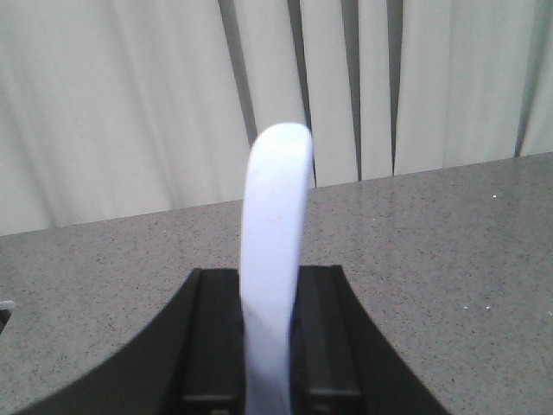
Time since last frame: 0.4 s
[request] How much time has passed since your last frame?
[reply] It has been 0.4 s since my last frame.
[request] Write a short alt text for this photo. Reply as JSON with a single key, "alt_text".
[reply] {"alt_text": "A long white object with a rounded end held upright in black gripper jaws above a speckled grey surface, with pale curtain-like folds behind."}
[request] I want to know how far the grey counter at pixel column 432, row 260 is from the camera. Give it in millimetres.
[reply] 580mm.
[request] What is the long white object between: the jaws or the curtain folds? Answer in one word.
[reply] Jaws
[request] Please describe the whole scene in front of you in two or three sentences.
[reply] A long, smooth white object with a rounded end stands upright between my black gripper jaws. Behind it is a speckled grey surface, and beyond that hangs pale, curtain-like material in vertical folds. A small dark item is just visible at the left edge.
[request] What is the distance between the grey counter at pixel column 432, row 260 and the point at pixel column 276, row 199, measured point to point? Give it in millimetres.
[reply] 545mm.
